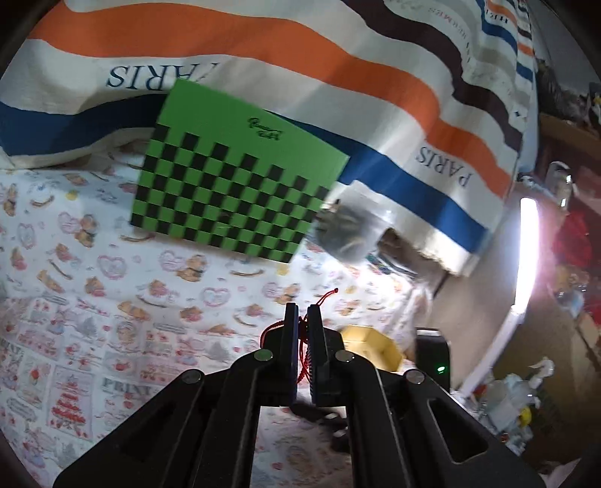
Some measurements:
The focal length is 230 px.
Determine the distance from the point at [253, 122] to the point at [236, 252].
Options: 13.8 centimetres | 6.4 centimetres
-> 13.8 centimetres
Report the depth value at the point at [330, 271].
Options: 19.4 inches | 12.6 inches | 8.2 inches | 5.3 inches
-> 12.6 inches
